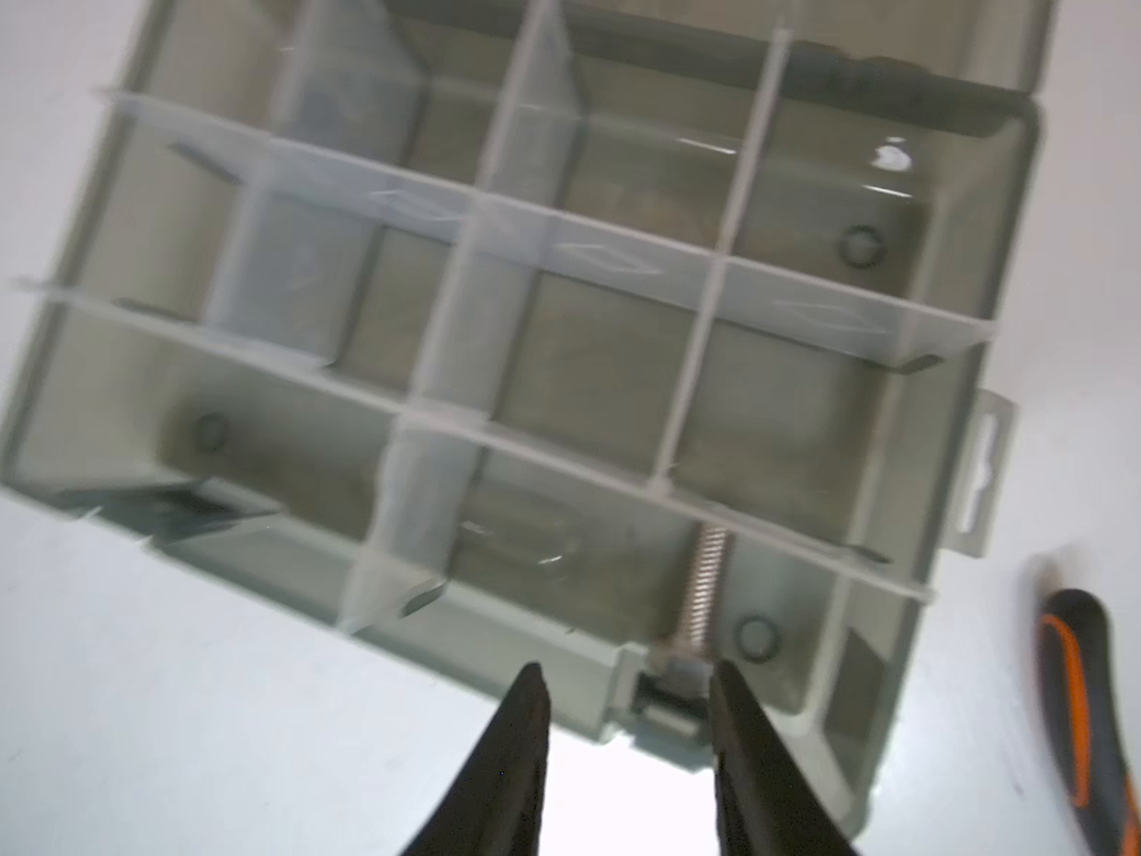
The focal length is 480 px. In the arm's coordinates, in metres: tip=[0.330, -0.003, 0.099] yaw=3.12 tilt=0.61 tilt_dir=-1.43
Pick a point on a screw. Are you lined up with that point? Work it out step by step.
Screw: at (702, 579)
Spot straight below the gripper: (647, 595)
Offset right in the picture ≈ 0.020 m
Offset up in the picture ≈ 0.008 m
Picture right, in the arm's axes = (cos(yaw), sin(yaw)) = (cos(3.12), sin(3.12)) = (-1.000, 0.022)
Picture up, in the arm's axes = (-sin(yaw), cos(yaw)) = (-0.022, -1.000)
Move = offset right × picture right + offset up × picture up = 0.020 × (-1.000, 0.022) + 0.008 × (-0.022, -1.000) = (-0.020, -0.008) m
New position = tip + move = (0.330, -0.003) + (-0.020, -0.008) = (0.310, -0.011) m
Length of the move = √((-0.020)² + (-0.008)²) = 0.022 m
Lined up (within 0.02 m)? 0.022 ≥ 0.02, so no
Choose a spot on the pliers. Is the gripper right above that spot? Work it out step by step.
Pliers: at (1084, 704)
Spot straight below the gripper: (647, 595)
Offset right in the picture ≈ 0.131 m
Offset up in the picture ≈ -0.023 m
Picture right, in the arm's axes = (cos(yaw), sin(yaw)) = (cos(3.12), sin(3.12)) = (-1.000, 0.022)
Picture up, in the arm's axes = (-sin(yaw), cos(yaw)) = (-0.022, -1.000)
Move = offset right × picture right + offset up × picture up = 0.131 × (-1.000, 0.022) + (-0.023) × (-0.022, -1.000) = (-0.130, 0.026) m
New position = tip + move = (0.330, -0.003) + (-0.130, 0.026) = (0.200, 0.023) m
Length of the move = √((-0.130)² + 0.026²) = 0.133 m
Lined up (within 0.02 m)? 0.133 ≥ 0.02, so no
